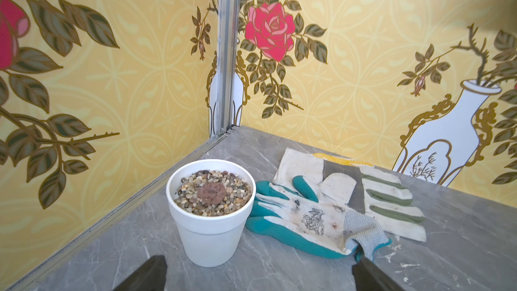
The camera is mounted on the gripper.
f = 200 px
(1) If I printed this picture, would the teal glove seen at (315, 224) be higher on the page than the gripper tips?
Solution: Yes
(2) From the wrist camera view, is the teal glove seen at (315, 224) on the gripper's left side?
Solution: No
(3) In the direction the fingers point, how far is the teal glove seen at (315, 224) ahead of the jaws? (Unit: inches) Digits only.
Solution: 5.8
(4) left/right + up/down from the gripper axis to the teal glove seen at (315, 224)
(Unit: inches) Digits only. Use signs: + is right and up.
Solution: [3.4, -4.8]
